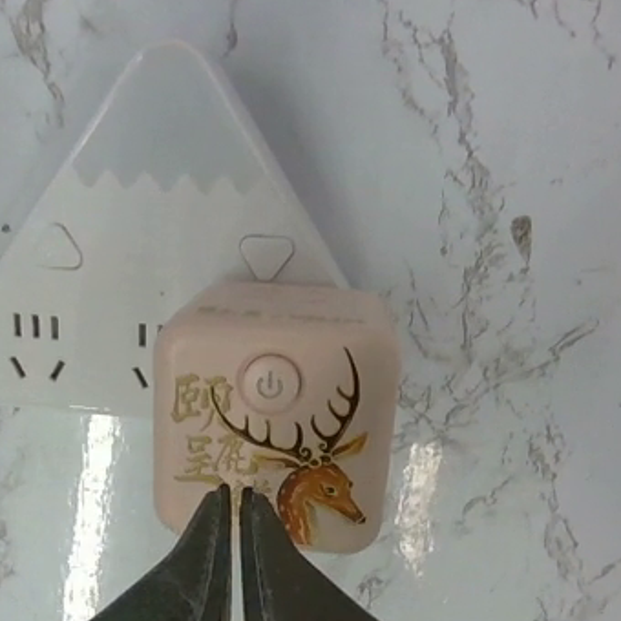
(1) If a vertical line is drawn on the image halfway between the deer adapter and the white triangular power strip, is the white triangular power strip to its right or left?
Solution: left
(2) Suppose the deer adapter is dragged straight away from the white triangular power strip. Which way does it move in the camera's view, left or right?
Solution: right
